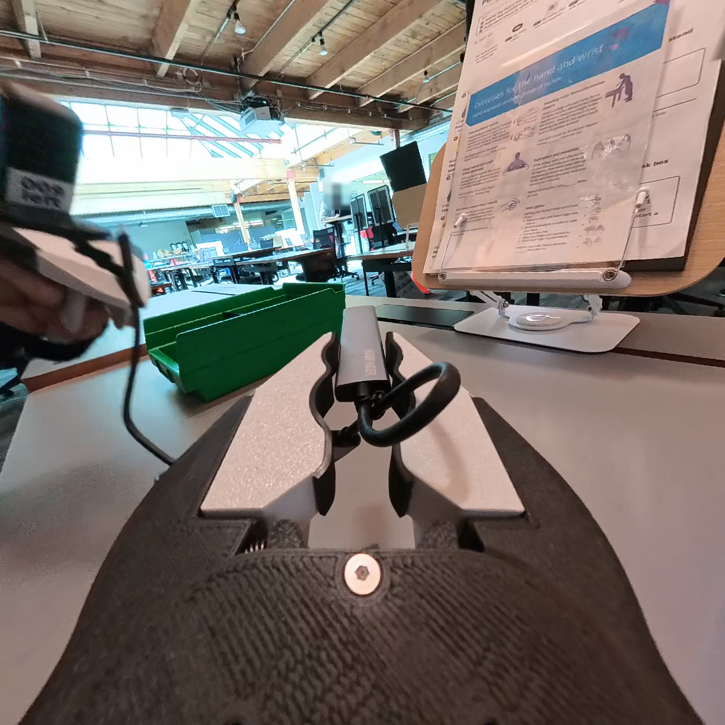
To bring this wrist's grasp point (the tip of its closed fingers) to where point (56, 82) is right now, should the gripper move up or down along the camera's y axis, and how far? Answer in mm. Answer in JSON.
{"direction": "up", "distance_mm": 3245}

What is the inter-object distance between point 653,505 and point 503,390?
15.9 cm

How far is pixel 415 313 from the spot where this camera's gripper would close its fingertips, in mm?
535

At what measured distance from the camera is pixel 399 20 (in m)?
3.97

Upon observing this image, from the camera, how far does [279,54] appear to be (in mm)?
4055

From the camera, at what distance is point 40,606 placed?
0.19 metres

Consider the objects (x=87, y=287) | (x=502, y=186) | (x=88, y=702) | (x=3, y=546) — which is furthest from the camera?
(x=502, y=186)

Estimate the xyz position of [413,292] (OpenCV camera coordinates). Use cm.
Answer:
(50.8, -69.5, 301.9)

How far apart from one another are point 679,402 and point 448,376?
12.29 inches

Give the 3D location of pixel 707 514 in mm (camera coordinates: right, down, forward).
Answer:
(204, 90, 180)

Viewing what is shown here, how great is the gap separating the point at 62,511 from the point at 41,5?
5526 millimetres

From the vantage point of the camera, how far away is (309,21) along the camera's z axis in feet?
11.53

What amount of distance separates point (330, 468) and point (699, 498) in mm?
253

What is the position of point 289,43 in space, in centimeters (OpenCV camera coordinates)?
(-91.9, -403.6, 384.5)

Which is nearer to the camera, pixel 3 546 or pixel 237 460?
pixel 237 460

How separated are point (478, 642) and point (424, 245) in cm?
50.3

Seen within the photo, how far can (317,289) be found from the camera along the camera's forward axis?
59.4cm

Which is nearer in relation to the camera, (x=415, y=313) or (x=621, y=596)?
(x=621, y=596)

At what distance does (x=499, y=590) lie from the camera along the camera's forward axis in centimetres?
4.8

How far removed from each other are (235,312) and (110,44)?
5688 mm

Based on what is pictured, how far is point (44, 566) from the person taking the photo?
21.7 cm

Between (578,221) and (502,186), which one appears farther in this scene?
(502,186)

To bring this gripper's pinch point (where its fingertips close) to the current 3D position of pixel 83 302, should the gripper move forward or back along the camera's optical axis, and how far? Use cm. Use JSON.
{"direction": "forward", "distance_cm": 6.4}

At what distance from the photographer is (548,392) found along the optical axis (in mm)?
320

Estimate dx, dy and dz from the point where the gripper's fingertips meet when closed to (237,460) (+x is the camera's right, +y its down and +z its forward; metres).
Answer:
(-0.030, 0.038, -0.080)

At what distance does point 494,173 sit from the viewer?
41.5cm

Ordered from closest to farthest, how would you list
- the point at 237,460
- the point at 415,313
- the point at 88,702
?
1. the point at 88,702
2. the point at 237,460
3. the point at 415,313
